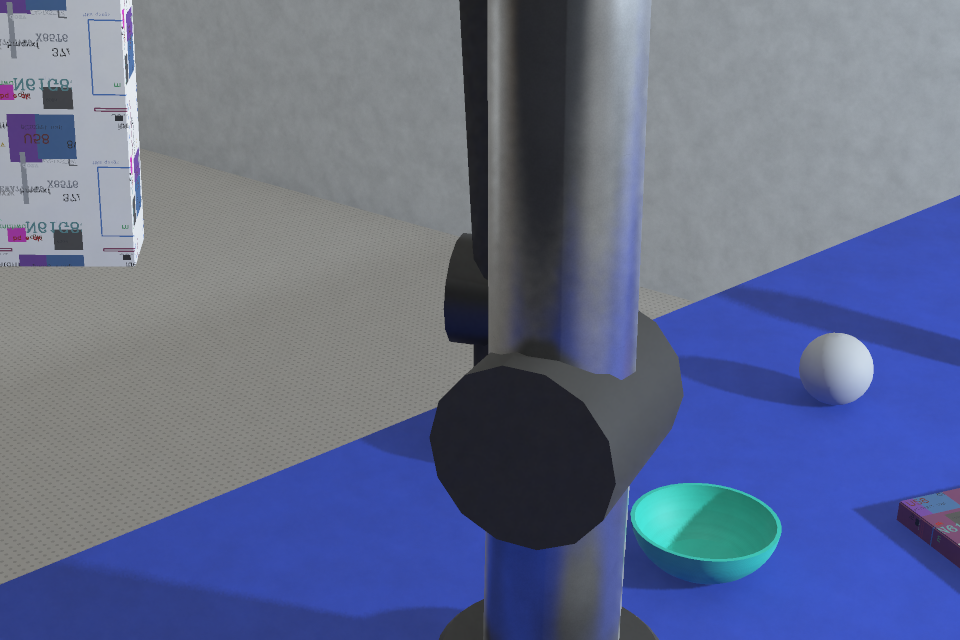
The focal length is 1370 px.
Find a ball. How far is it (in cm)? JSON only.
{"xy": [836, 368], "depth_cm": 119.1}
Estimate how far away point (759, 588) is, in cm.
95.9
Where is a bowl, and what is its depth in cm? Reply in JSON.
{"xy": [705, 531], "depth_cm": 101.3}
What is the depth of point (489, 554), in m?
0.795
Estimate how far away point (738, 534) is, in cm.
100.3
